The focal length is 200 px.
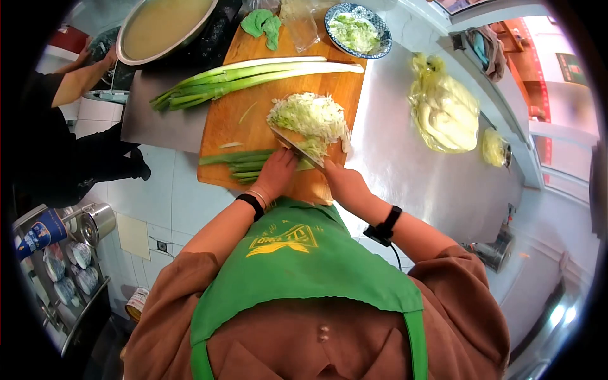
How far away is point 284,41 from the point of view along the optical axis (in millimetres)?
460

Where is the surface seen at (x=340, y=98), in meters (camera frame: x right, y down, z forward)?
(0.098, -0.280, 0.539)

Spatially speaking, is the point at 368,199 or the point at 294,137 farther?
the point at 294,137

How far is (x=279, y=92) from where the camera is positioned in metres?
0.500

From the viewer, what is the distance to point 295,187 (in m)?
0.578

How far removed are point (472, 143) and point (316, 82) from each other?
74.1 cm

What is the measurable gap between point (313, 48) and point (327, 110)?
0.684 ft

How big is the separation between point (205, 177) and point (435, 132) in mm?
808

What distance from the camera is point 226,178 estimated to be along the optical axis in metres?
0.522

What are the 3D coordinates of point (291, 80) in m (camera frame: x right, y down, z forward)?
(-0.050, -0.318, 0.497)

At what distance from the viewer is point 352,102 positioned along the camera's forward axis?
54.7cm

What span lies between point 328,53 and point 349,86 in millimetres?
127

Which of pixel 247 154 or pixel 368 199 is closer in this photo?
pixel 368 199

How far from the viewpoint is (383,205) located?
372 millimetres

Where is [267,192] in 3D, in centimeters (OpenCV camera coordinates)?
(-9.8, 0.4, 45.8)

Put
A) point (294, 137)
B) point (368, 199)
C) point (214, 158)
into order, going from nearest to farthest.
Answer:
point (368, 199) < point (214, 158) < point (294, 137)

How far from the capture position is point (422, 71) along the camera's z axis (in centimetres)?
56.4

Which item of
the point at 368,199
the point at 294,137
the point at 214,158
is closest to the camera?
the point at 368,199

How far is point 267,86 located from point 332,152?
10.96 inches

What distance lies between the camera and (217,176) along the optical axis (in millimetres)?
515

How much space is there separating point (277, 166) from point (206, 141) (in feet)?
0.753

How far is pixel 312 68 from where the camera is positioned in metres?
0.474
